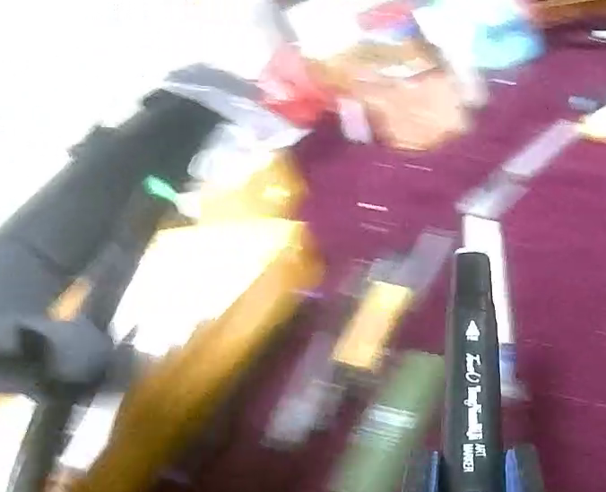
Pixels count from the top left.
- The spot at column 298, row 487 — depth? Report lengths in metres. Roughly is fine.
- The spot at column 298, row 487 appears at a camera distance of 0.24 m.
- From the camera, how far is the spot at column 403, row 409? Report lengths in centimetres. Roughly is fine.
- From the viewpoint of this photo, the spot at column 403, row 409 is 24 cm away.
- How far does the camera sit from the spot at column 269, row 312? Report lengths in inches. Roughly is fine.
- The spot at column 269, row 312 has a depth from the camera of 14 in.
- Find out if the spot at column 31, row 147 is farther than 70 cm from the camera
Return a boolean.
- true
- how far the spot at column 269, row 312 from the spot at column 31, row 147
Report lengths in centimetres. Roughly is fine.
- As the crow flies, the spot at column 269, row 312 to the spot at column 31, row 147 is 140 cm.
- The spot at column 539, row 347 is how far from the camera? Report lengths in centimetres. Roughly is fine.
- The spot at column 539, row 347 lies at roughly 23 cm from the camera.
